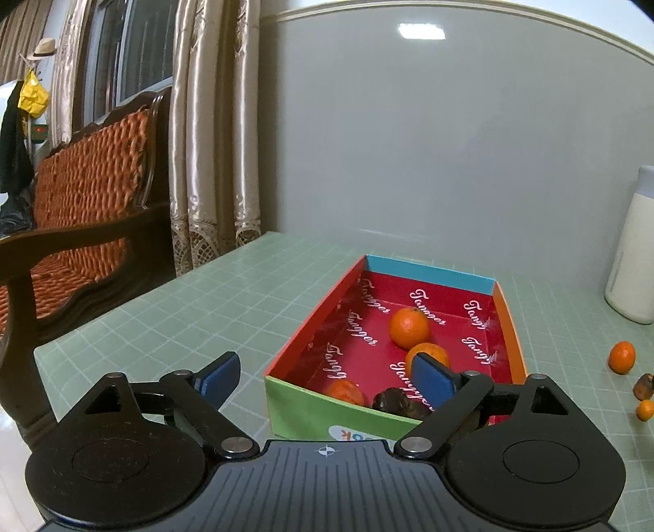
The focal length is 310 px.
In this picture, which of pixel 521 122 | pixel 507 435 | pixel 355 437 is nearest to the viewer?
pixel 507 435

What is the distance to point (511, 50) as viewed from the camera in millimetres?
362

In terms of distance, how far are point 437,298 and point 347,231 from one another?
1.099 ft

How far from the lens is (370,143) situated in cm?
55.9

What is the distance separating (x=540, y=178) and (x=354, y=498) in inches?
23.33

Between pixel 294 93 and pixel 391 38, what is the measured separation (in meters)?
0.246

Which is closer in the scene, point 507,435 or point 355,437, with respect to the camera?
point 507,435

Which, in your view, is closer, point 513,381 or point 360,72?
point 513,381

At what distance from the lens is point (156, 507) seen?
3.7 centimetres

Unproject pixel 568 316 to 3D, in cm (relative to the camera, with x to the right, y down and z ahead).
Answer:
(35.9, 5.1, 34.6)

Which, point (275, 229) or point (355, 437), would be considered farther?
point (275, 229)

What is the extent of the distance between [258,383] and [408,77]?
57.1cm

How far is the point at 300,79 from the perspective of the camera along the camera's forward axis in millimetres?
564

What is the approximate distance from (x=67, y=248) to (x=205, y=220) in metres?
0.312

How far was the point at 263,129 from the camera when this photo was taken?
647 millimetres

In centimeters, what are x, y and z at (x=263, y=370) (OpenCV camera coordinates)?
(-5.5, 7.7, 25.6)

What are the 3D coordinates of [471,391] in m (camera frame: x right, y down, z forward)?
(0.045, 0.034, 0.083)

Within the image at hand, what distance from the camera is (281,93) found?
1.954ft

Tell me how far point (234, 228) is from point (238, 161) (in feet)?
0.551

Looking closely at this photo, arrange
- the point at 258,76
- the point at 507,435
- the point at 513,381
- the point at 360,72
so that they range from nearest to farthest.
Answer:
1. the point at 507,435
2. the point at 513,381
3. the point at 360,72
4. the point at 258,76

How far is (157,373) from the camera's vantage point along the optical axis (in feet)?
0.779

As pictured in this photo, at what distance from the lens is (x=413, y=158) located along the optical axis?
1.748 feet

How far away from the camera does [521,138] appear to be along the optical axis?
16.72 inches
